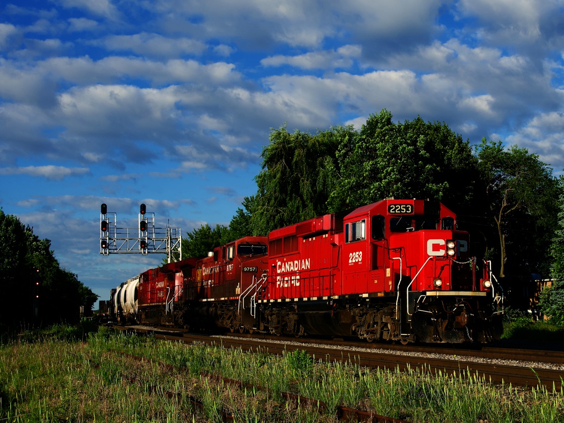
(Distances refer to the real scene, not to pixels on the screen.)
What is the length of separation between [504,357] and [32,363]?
37.7ft

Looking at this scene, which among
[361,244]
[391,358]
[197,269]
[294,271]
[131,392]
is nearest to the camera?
[131,392]

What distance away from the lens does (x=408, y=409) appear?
8115 mm

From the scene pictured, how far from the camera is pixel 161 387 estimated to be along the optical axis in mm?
10045

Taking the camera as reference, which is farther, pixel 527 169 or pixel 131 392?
pixel 527 169

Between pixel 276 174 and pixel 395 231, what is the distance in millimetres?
28188

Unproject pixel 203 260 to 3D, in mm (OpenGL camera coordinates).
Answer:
(-4181, -2643, -32702)

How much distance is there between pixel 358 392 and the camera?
9.01 meters

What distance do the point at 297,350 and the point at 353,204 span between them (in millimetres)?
26656

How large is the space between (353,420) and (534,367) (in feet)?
20.4

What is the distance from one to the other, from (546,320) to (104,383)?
101ft

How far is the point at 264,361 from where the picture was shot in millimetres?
13434

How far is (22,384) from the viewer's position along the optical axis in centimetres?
1184

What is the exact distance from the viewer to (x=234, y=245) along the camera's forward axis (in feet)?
90.4

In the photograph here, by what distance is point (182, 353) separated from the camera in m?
15.4

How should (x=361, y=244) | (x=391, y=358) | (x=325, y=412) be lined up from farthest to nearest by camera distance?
(x=361, y=244)
(x=391, y=358)
(x=325, y=412)

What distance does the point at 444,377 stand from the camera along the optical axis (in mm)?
10354

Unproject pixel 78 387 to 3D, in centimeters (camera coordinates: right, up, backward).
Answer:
(-358, -310, -1077)

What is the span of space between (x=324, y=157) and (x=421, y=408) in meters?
38.5

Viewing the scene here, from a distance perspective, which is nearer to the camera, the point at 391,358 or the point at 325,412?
the point at 325,412

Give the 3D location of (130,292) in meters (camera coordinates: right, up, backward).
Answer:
(-12.40, -6.62, -50.23)

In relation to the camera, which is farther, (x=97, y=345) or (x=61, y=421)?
(x=97, y=345)

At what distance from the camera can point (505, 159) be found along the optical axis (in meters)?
48.8
